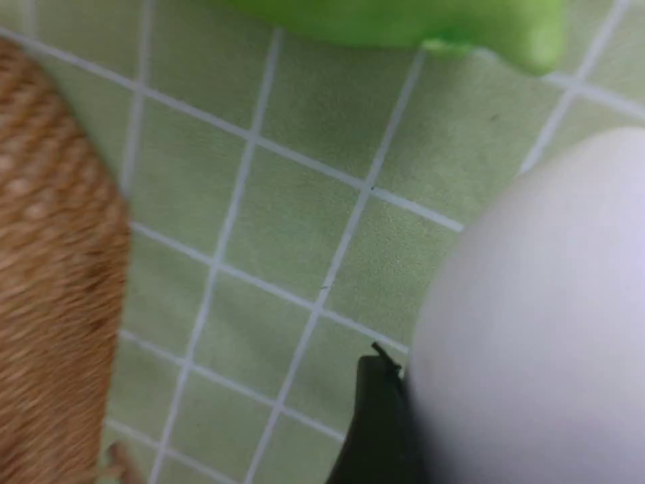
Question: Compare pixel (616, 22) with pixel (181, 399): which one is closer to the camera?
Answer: pixel (616, 22)

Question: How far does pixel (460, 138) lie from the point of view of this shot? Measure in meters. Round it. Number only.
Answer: 0.17

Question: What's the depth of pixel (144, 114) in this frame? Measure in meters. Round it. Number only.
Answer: 0.19

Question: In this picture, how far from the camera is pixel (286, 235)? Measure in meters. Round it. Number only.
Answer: 0.20

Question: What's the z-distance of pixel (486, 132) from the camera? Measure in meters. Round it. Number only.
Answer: 0.17

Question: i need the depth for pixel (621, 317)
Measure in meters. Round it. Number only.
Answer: 0.08

